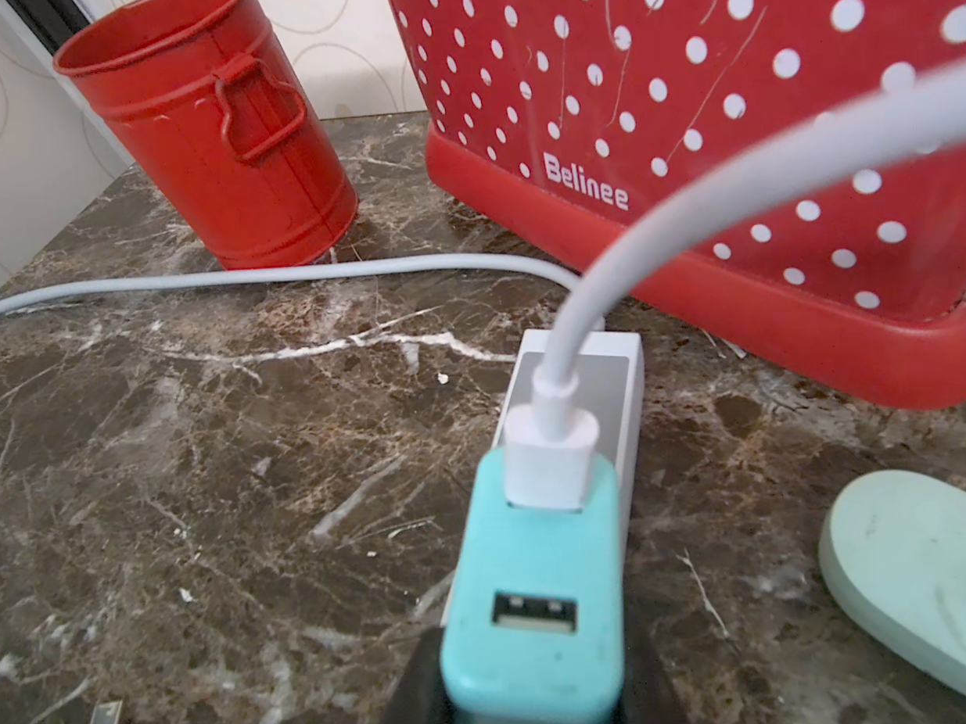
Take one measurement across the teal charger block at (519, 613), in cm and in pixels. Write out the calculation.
True size ≈ 2.5 cm
Opposite edges: (449, 609), (622, 620)
Size in the image = sqrt((622 - 449)^2 + (620 - 609)^2) = 173 px
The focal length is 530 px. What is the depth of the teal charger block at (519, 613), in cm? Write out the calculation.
Distance = focal length * true size / size in the image = 530 * 2.5 / 173 = 7.7 cm
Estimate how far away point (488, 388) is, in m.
0.22
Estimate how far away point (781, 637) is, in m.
0.15
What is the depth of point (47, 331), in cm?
32.1
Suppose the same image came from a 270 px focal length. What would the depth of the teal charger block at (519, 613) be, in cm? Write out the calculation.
Distance = focal length * true size / size in the image = 270 * 2.5 / 173 = 3.9 cm
